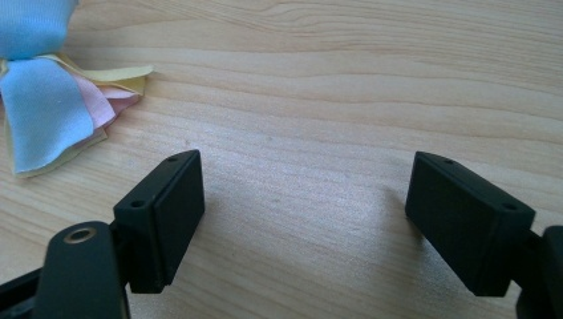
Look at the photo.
Say which is more distant from the camera: the point at <327, 109> or the point at <405, 237>. Reply in plain English.
Ranking the point at <327, 109> and the point at <405, 237> by depth, the farther comes out as the point at <327, 109>.

Say the depth of the point at <110, 217>. Reply in plain English.
The depth of the point at <110, 217> is 102 mm.

Farther one, the point at <189, 105> or the point at <353, 258>? Reply in plain English.
In terms of distance to the camera, between the point at <189, 105> and the point at <353, 258> the larger belongs to the point at <189, 105>.

How much is the distance from the point at <327, 109> to the point at <110, 217>? Reply in plain English.
A string stretched from the point at <327, 109> to the point at <110, 217> would measure 93 mm.

Depth to the point at <150, 274>, please. Reply in plain English.
From the viewpoint of this photo, the point at <150, 274> is 63 mm away.

How far are the point at <405, 237> and the point at <150, 274> from each other? Reply in plain English.
Going straight from the point at <405, 237> to the point at <150, 274> covers 79 mm.

What is the Euclidean distance between the point at <189, 105> and the point at <446, 140>? Reply in plain English.
Measured in 3D, the distance from the point at <189, 105> to the point at <446, 140> is 108 mm.

